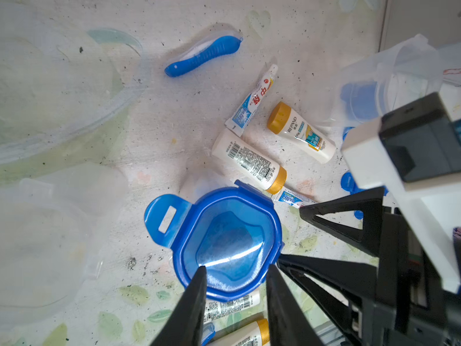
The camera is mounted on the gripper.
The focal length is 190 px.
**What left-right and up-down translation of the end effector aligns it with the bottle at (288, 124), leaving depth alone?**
Right by 0.073 meters, up by 0.012 meters

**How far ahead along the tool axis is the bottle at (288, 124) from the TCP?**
~0.220 meters

